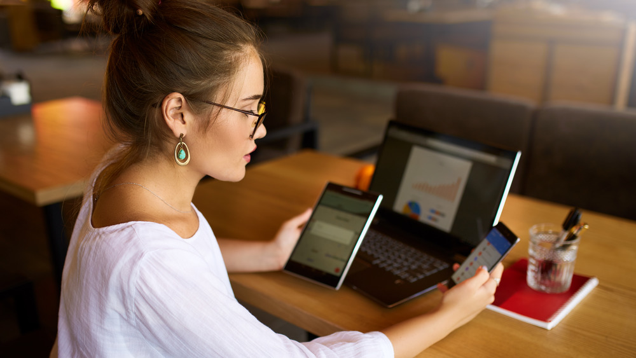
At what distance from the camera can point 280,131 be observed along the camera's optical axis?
8.57 feet

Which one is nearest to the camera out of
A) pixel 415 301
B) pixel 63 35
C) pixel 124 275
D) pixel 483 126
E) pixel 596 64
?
pixel 124 275

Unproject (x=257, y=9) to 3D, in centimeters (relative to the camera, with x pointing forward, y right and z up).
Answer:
(1182, -133, 370)

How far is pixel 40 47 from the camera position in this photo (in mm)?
10023

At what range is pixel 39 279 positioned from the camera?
8.42ft

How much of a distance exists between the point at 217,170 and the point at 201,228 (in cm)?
13

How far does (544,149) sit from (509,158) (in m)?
1.08

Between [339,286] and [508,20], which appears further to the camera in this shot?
[508,20]

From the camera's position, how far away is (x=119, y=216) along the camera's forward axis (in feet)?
2.85

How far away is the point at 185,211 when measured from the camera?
1031 mm

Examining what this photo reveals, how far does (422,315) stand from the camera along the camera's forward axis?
3.19 ft

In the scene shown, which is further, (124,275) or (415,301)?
(415,301)

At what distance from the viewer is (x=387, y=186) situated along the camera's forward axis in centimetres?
143

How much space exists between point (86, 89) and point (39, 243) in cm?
410

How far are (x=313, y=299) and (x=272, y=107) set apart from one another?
6.51ft

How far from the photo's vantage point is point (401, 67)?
701cm

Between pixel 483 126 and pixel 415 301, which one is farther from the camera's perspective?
pixel 483 126

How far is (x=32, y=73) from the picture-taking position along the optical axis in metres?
7.86

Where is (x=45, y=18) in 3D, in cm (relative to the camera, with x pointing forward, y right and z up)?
(977, -492, 289)

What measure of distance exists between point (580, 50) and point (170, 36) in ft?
14.6

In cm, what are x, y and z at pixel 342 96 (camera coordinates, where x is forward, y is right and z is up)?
(676, 31, 102)

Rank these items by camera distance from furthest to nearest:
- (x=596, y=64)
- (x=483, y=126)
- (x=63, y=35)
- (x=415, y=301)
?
(x=63, y=35) > (x=596, y=64) > (x=483, y=126) > (x=415, y=301)

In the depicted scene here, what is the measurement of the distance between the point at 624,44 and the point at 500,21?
110 cm
